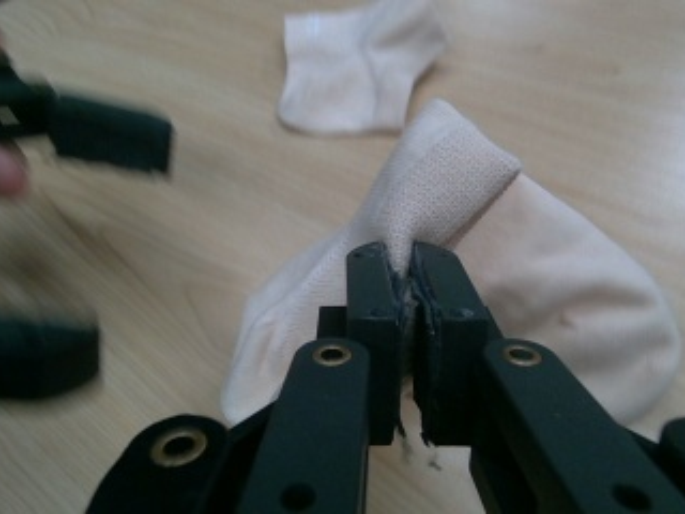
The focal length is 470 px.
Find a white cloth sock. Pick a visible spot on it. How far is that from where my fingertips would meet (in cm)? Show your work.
Where the fingertips would meet: at (397, 283), depth ~ 11.2 cm
White cloth sock: at (362, 48), depth ~ 24.8 cm
Forward = object depth - fingertip depth = 24.8 - 11.2 = 13.6 cm
Right of the fingertips ~ -0.8 cm
Down from the fingertips ~ -11.8 cm
Total distance = sqrt(forward**2 + right**2 + down**2) = sqrt(13.6**2 + (-0.8)**2 + (-11.8)**2) = 18.0 cm
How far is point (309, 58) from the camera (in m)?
0.259
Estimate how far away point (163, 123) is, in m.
0.169
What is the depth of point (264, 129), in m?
0.243
